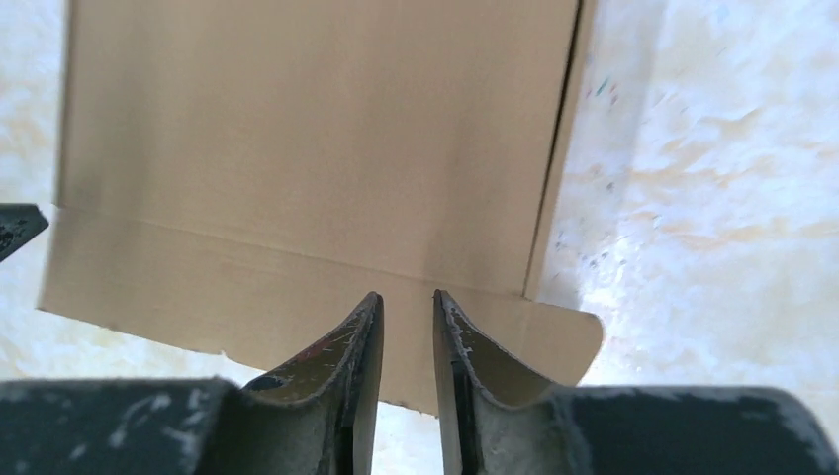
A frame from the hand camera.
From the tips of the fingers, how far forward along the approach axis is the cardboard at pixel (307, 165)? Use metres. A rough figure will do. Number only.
0.07
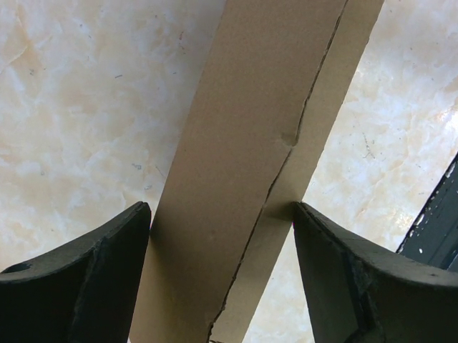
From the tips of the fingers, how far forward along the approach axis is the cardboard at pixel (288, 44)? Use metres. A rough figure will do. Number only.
0.02
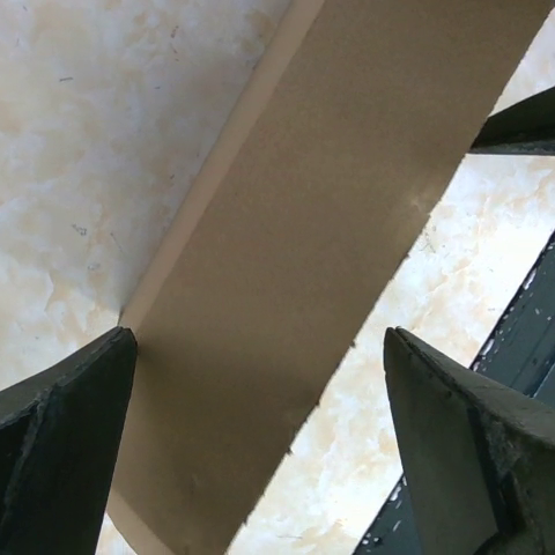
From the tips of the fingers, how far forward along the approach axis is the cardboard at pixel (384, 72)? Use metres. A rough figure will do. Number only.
0.05
